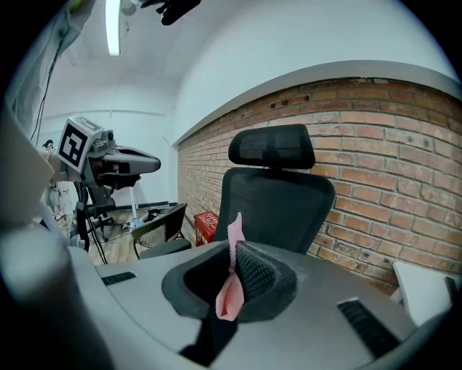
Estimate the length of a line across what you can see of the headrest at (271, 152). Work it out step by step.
Real size ~ 18.1 cm
Endpoints: (271, 126), (271, 168)
Size in pixels = 168 - 126 = 42 px
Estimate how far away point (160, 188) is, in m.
2.385
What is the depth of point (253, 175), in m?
0.565
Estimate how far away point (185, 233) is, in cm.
152.5
